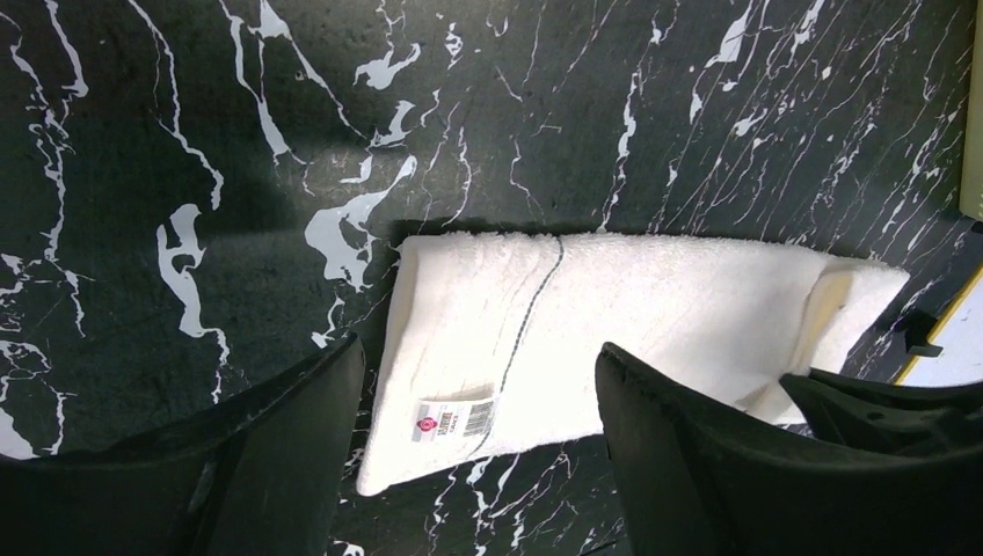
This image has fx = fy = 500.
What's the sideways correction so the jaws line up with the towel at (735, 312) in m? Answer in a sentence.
I'd say 0.172 metres right.
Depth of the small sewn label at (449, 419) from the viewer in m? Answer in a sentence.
The camera is 0.243 metres from the small sewn label at (449, 419).
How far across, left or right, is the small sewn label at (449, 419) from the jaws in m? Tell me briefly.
Around 0.014 metres left.
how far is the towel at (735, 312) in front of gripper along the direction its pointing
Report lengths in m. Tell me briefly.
0.121 metres ahead.
